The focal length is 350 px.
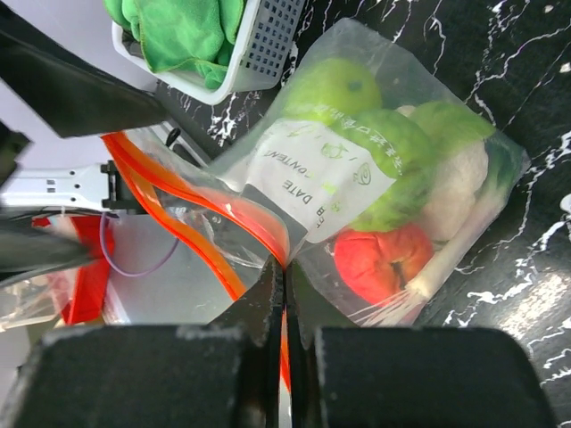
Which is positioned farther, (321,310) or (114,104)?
(114,104)

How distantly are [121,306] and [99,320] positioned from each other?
6.33 inches

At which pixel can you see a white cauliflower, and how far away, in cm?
(456,192), 19.4 cm

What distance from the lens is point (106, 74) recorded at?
6.79 inches

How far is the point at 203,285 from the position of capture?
0.592 metres

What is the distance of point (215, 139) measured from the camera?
560 mm

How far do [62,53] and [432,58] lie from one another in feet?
0.982

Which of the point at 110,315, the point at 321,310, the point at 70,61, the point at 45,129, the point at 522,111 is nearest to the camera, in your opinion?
the point at 321,310

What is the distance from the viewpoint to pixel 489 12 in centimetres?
29.1

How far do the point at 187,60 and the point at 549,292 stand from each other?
455mm

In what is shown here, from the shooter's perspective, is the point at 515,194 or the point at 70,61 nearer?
the point at 70,61

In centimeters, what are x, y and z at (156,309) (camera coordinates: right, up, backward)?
(-27.3, -19.0, -71.7)

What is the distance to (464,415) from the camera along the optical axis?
29mm

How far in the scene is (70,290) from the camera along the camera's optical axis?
0.882m

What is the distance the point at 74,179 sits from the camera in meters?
0.451

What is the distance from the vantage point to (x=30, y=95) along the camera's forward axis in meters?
0.176

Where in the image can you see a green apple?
(332, 86)

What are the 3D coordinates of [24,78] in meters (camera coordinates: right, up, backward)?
(-0.128, 0.068, -0.168)

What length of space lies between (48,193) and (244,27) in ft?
1.063
